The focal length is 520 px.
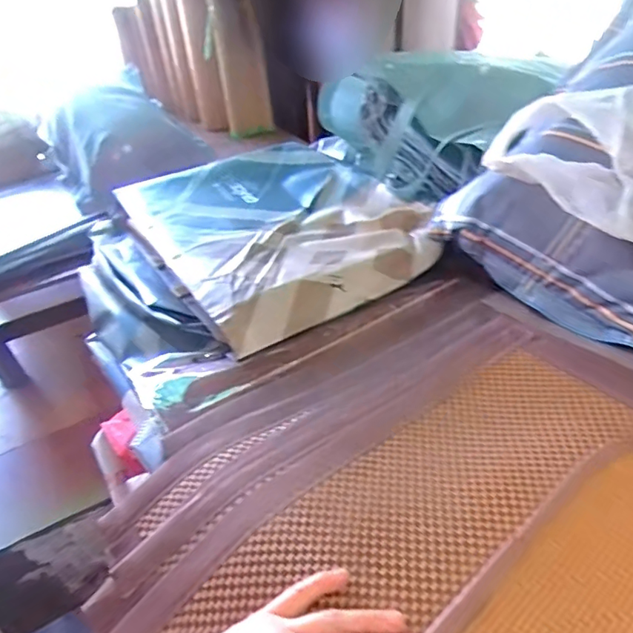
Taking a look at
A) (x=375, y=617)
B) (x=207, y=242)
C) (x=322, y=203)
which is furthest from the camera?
(x=322, y=203)

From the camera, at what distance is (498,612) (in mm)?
352

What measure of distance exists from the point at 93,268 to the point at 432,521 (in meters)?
0.779

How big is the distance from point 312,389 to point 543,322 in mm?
310

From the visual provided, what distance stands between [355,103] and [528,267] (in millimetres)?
533

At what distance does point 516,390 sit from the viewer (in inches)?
20.47

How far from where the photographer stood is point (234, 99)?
2453 millimetres

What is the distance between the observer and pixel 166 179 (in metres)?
1.008

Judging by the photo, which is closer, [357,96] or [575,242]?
[575,242]

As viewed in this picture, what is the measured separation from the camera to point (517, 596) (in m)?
0.359

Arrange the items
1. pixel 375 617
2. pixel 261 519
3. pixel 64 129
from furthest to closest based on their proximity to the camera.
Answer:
pixel 64 129 > pixel 261 519 > pixel 375 617

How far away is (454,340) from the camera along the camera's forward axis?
0.606m

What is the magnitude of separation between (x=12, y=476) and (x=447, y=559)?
4.317 ft

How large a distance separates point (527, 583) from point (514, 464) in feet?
0.353

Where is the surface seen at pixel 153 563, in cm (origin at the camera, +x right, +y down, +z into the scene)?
(-13.4, 20.3, 42.6)

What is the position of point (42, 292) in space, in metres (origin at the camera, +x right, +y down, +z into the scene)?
(-0.778, -0.068, 1.476)

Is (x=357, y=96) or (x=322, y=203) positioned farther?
(x=357, y=96)

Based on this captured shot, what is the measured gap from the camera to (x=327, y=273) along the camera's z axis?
698 millimetres

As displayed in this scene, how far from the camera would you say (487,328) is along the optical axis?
612mm

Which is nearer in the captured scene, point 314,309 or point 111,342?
point 314,309

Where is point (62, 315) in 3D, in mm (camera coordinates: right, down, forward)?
(-808, -4, 1654)

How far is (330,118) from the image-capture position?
1023mm

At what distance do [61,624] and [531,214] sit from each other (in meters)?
1.429
